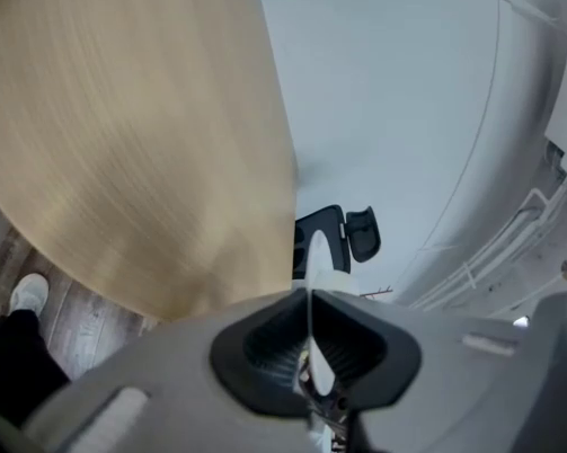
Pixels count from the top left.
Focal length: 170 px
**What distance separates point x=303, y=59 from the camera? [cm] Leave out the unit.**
60.0

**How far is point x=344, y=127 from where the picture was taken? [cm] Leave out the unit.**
86.5

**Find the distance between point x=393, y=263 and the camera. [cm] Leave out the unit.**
217.8

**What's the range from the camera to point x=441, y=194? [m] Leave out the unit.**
1.178

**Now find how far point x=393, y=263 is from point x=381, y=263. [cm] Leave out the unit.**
22.9

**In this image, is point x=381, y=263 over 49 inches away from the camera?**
yes

